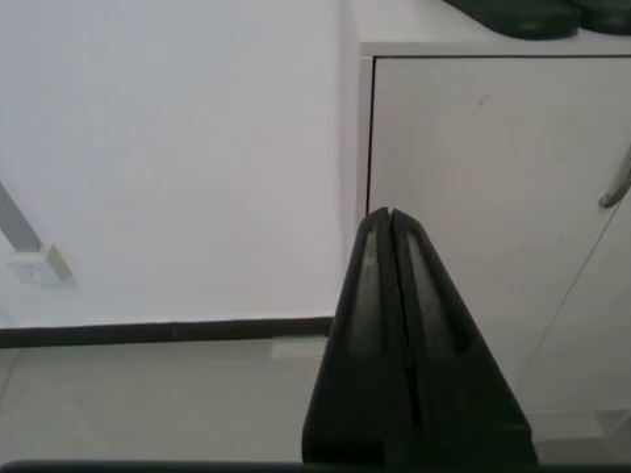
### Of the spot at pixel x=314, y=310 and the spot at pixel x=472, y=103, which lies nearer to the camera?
the spot at pixel x=472, y=103

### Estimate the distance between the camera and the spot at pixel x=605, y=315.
17.9 inches

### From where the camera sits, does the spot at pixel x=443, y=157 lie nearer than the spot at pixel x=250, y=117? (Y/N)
Y

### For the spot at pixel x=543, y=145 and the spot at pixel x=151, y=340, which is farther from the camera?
the spot at pixel x=151, y=340

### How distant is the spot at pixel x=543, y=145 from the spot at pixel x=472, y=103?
2.8 inches

